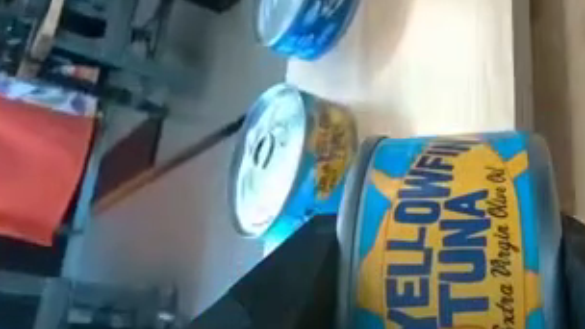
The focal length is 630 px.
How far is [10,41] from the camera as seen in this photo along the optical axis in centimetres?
349.4

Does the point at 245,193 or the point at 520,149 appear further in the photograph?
the point at 245,193

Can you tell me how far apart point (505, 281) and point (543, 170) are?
21 mm

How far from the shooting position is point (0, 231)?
4.523m

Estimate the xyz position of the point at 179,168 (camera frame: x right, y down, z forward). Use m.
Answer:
(-0.575, 0.016, 3.391)

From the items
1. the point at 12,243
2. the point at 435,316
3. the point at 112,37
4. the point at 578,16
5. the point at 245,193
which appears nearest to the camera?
the point at 435,316

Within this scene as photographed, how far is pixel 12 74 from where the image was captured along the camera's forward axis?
3660 mm

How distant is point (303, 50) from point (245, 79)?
262.4 centimetres

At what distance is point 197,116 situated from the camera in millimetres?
3421

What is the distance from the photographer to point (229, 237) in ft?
8.606

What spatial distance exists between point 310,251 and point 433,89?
207 millimetres

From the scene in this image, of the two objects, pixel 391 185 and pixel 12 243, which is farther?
pixel 12 243

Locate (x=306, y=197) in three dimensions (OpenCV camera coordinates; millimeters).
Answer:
(8, 16, 310)

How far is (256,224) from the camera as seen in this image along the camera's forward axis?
332 millimetres

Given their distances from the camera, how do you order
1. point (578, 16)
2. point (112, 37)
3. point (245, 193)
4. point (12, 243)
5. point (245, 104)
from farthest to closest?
1. point (12, 243)
2. point (112, 37)
3. point (245, 104)
4. point (245, 193)
5. point (578, 16)

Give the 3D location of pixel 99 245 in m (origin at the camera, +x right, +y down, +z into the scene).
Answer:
(-1.249, 0.526, 4.341)

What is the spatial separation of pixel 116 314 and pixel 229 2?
66.87 inches

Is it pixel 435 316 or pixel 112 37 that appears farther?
pixel 112 37

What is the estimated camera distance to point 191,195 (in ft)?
10.303

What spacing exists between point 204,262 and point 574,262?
275.5 centimetres

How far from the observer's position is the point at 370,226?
9.0 centimetres

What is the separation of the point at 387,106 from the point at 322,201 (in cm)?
5.7

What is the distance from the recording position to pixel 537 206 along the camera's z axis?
8.7cm
